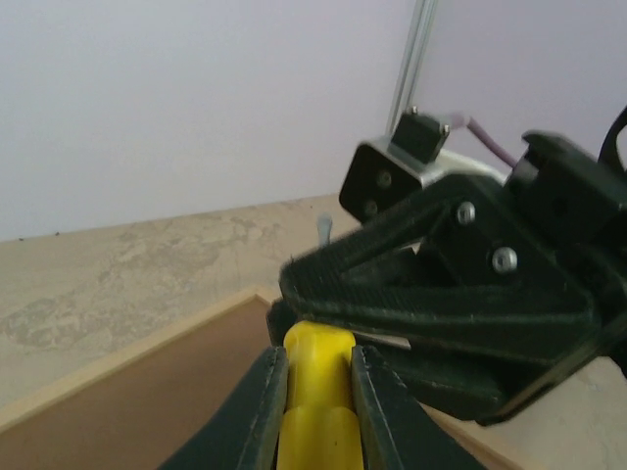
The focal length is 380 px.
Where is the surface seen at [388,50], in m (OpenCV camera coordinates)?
(0.144, -0.364, 0.746)

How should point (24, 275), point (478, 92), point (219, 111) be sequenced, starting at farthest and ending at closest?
point (478, 92) > point (219, 111) > point (24, 275)

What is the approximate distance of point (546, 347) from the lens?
103 mm

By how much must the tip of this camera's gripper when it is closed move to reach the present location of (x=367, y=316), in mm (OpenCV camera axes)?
(12, -13, 4)

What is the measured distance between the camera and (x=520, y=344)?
0.10 meters

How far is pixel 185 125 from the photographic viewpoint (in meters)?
0.56

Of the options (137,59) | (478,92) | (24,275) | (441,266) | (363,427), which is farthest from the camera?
(478,92)

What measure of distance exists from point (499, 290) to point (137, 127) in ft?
1.73

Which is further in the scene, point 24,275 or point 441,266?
point 24,275

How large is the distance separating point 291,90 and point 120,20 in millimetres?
275

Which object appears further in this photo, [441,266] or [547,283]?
[441,266]

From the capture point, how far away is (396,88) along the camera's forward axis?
803mm

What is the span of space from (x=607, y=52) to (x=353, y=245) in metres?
0.66

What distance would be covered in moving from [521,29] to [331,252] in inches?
27.73

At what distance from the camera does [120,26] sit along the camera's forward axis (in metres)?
0.45

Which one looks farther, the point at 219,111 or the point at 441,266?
the point at 219,111

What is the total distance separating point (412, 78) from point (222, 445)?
33.10 inches

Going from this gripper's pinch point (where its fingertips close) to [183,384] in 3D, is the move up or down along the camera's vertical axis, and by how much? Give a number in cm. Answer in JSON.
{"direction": "down", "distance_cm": 9.1}

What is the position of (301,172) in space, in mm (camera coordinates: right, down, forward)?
(-26, -122, 741)

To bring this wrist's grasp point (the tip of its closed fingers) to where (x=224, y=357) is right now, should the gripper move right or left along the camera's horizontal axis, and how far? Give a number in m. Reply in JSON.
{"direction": "left", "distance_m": 0.085}

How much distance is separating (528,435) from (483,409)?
0.899 ft

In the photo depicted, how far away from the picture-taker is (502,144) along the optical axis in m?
0.68

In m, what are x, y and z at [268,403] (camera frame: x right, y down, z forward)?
(-0.008, 0.031, 0.070)

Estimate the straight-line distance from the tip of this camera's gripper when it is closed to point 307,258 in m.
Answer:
0.03

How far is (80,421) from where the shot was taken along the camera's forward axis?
27.6 cm

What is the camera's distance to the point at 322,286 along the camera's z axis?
4.08 inches

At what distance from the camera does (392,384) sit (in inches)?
2.85
